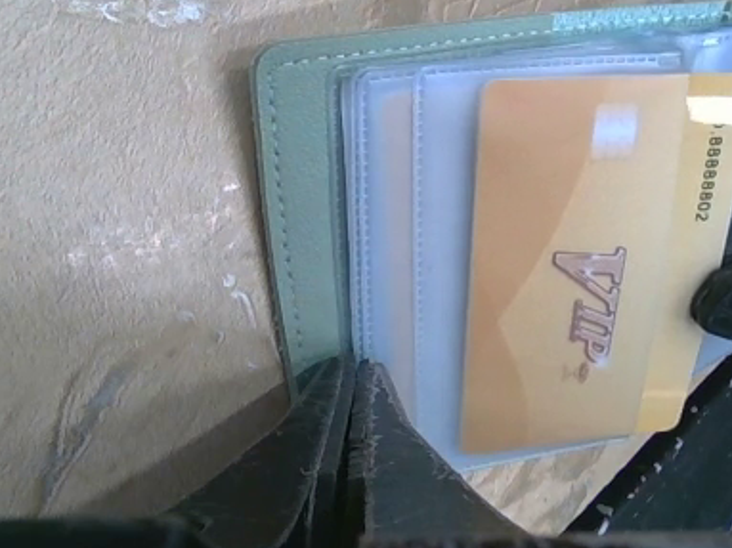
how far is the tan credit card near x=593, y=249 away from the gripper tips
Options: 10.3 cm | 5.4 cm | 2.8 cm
5.4 cm
